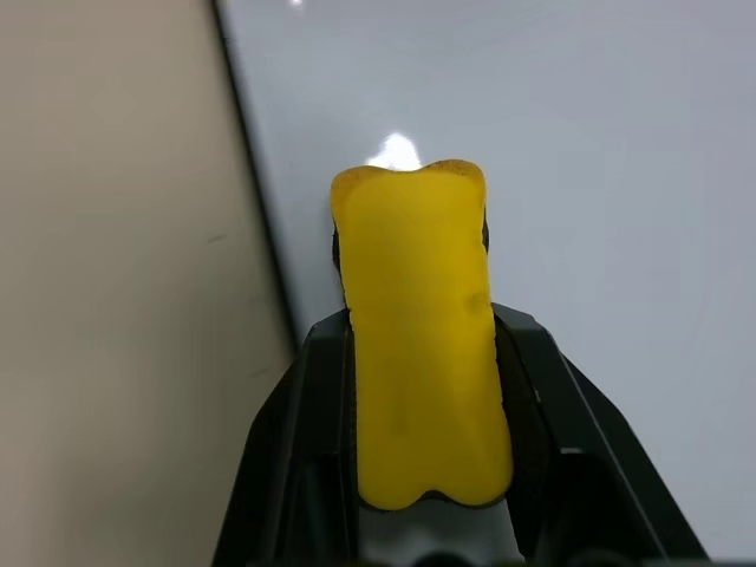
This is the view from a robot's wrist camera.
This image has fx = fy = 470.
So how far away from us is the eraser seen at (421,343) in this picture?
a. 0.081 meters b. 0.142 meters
a
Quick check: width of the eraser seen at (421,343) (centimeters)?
2.5 centimeters.
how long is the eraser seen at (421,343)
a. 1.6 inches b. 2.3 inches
b
